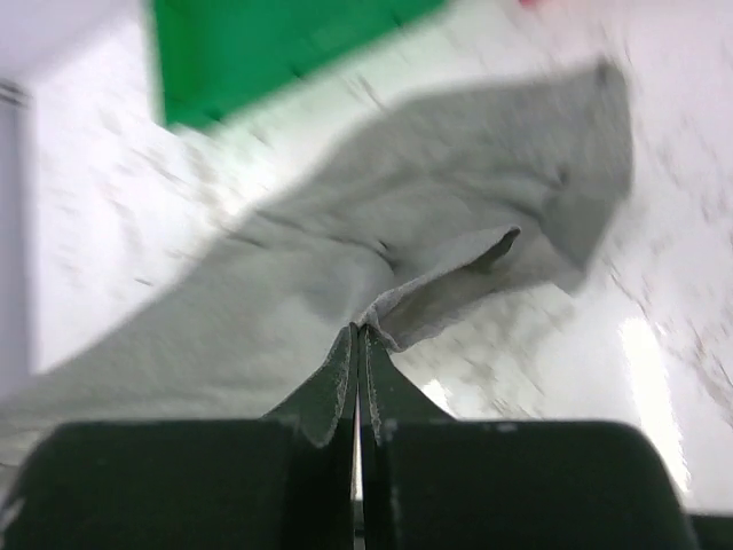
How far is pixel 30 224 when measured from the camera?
0.758m

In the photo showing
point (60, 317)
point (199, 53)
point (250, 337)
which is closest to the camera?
point (250, 337)

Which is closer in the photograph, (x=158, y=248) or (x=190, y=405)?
(x=190, y=405)

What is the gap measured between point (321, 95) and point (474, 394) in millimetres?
358

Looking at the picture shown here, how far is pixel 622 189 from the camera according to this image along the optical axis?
364 millimetres

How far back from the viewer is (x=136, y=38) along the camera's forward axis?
0.656 m

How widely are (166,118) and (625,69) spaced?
482mm

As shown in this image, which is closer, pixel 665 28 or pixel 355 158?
pixel 665 28

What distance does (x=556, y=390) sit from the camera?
0.379 meters

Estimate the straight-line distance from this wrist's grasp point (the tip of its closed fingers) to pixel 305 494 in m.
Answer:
0.105

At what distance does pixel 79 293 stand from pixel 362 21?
1.887ft

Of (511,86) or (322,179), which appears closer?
(511,86)

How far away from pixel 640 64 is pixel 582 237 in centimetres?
14.9

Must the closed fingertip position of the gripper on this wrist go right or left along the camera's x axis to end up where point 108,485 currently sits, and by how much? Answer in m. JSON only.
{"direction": "left", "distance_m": 0.016}

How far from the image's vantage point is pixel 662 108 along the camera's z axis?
35.5 centimetres

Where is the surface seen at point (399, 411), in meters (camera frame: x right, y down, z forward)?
(0.006, 0.024, 0.080)

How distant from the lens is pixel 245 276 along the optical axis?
0.512 metres

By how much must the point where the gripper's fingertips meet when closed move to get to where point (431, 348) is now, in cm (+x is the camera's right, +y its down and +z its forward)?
(6.6, 4.9, 28.0)

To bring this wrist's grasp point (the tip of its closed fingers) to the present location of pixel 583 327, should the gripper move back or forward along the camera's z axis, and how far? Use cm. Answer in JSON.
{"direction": "forward", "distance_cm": 22.3}

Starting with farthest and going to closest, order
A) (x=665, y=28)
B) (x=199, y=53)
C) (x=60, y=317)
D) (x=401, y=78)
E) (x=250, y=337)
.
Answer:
(x=60, y=317) → (x=199, y=53) → (x=250, y=337) → (x=401, y=78) → (x=665, y=28)

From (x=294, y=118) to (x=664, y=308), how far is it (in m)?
0.415

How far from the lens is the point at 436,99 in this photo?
44.0 centimetres

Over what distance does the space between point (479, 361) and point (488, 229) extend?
0.120 metres

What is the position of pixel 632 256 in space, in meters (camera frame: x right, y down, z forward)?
(0.217, -0.016, 0.359)

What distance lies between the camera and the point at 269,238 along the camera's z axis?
1.661ft

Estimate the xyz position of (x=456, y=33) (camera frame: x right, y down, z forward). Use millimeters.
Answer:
(90, -237, 435)

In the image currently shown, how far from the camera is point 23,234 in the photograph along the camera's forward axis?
76.6 cm
